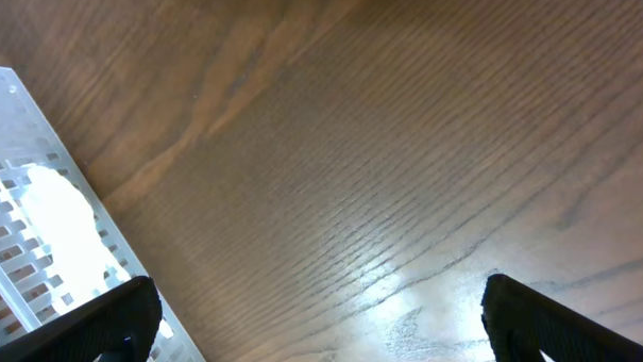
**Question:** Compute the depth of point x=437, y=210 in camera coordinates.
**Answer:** 0.218 metres

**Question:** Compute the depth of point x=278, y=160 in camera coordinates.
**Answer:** 0.230 metres

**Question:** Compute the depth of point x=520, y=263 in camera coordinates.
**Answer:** 0.216 metres

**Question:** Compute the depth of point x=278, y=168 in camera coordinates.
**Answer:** 0.232 metres

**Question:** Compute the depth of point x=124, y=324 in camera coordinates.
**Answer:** 0.081 metres

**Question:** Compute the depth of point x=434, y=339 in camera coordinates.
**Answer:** 0.240 metres

